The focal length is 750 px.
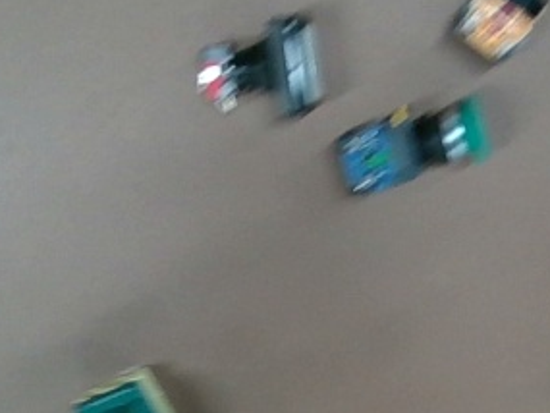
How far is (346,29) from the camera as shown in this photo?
1.376ft

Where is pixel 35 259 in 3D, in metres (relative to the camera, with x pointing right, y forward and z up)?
(-0.142, 0.478, -0.033)

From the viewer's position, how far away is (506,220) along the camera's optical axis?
436 mm

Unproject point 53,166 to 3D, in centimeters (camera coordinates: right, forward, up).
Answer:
(-12.6, 46.1, 2.2)

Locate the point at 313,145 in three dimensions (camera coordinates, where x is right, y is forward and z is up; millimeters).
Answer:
(23, 439, 35)

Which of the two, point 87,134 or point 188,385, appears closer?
point 87,134

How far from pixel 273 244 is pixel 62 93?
0.145 m

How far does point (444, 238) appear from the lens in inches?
17.45

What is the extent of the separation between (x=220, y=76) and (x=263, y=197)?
7.7 centimetres

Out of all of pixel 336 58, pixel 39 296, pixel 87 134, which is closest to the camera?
pixel 336 58

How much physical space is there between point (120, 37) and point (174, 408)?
0.232 metres

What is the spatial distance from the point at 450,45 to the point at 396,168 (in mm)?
77

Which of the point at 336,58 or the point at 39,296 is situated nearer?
the point at 336,58

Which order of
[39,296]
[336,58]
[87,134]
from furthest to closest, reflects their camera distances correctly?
[39,296] → [87,134] → [336,58]

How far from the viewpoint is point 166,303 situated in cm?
47.5

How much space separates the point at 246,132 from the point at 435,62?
115mm

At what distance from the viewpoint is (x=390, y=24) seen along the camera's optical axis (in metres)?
0.415

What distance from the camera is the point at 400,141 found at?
15.87 inches

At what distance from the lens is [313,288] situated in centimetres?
46.2

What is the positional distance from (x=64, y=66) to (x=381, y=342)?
0.804ft

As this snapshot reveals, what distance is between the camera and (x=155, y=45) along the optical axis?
43.6cm

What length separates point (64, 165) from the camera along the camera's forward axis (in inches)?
18.12

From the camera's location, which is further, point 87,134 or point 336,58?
point 87,134
